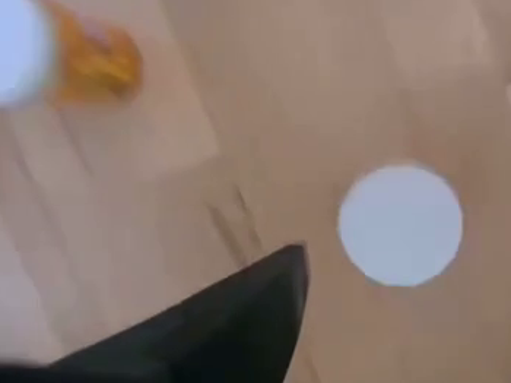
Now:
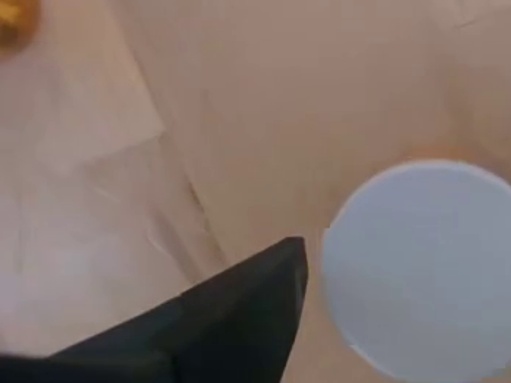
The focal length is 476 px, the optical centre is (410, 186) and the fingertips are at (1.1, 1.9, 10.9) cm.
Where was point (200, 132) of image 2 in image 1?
[245, 153]
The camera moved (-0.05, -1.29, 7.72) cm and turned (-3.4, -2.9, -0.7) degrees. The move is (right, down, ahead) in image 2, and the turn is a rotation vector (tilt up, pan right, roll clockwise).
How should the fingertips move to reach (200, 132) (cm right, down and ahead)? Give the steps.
In image 1: (245, 153)
Lens distortion: small
Corrected for the turn = (245, 153) rotated by (3.4, 2.9, 0.7) degrees = (271, 123)
Shift in x = 271 − 200 = 71 px
Pixels from centre = 271 − 410 = -139 px
Depth = (focal length × move right − pixels from centre × move ahead) / shift = (476 × (-0.05) − (-139) × 7.72) / 71 = (-23.8 − (-1073.08)) / 71 = 1049.28 / 71 = 14.8 cm
Right of the camera = (x − centre x) × depth / focal length = (200 − 410) × 14.8 / 476 = -6.5 cm
Down from the camera = (y − centre y) × depth / focal length = (132 − 186) × 14.8 / 476 = -1.7 cm
From the fingertips = (right, down, depth) − fingertips = (-6.5, -1.7, 14.8) − (1.1, 1.9, 10.9) = (-7.6, -3.6, 3.9) cm
Between the fingers? no
